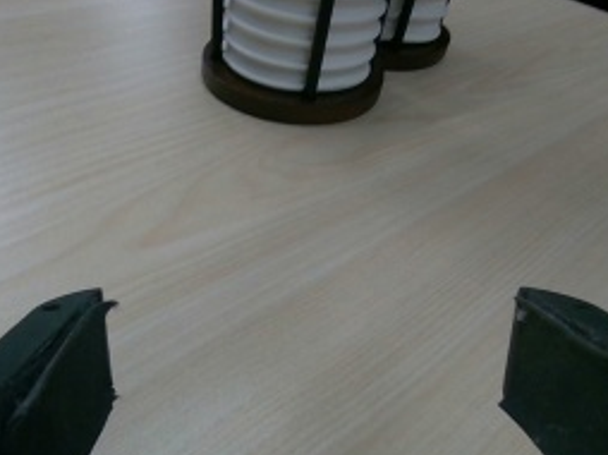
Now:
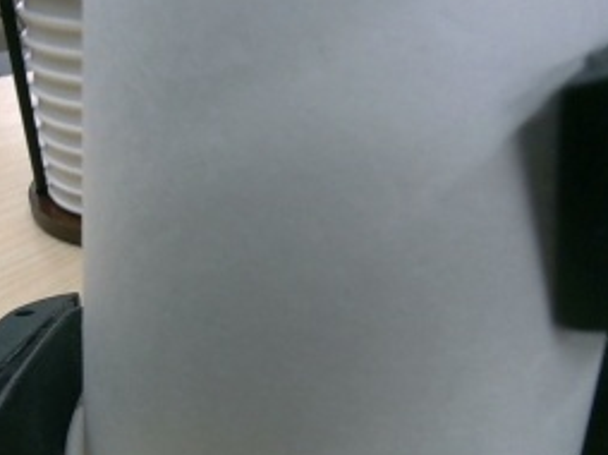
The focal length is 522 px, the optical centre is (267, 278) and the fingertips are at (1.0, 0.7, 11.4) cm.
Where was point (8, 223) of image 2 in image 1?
[177, 86]
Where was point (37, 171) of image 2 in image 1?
[215, 34]
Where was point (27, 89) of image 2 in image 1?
out of view
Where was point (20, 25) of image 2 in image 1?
out of view
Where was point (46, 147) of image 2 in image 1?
[232, 5]
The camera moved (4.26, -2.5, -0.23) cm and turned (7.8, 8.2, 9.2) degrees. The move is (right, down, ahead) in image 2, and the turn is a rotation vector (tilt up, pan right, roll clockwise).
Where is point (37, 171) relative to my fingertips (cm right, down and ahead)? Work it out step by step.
Same point in image 1: (215, 34)
Lens distortion: small
Without the rotation = (215, 34) rotated by (-7.8, -8.2, -9.2) degrees = (110, 127)
Disparity in x = 110 − 37 = 73 px
Pixels from centre = 110 − 267 = -157 px
Depth = (focal length × move right − pixels from centre × move ahead) ÷ disparity = (522 × 4.26 − (-157) × (-0.23)) ÷ 73 = (2223.72 − 36.11) ÷ 73 = 2187.61 ÷ 73 = 30.0 cm
Right of the camera = (x − centre x) × depth ÷ focal length = (37 − 267) × 30.0 ÷ 522 = -13.2 cm
Down from the camera = (y − centre y) × depth ÷ focal length = (171 − 278) × 30.0 ÷ 522 = -6.1 cm
Offset = (right, down, depth) − fingertips = (-13.2, -6.1, 30.0) − (1.0, 0.7, 11.4) = (-14.2, -6.8, 18.6) cm
Between the fingers? no
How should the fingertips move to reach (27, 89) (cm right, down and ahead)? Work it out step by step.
Same point in image 1: out of view, so can't triangulate
Depth ≈ 26.5 cm
Right of the camera ≈ -12.3 cm
Down from the camera ≈ -9.7 cm
Offset = (right, down, depth) − fingertips = (-12.3, -9.7, 26.5) − (1.0, 0.7, 11.4) = (-13.3, -10.4, 15.1) cm
Between the fingers? no
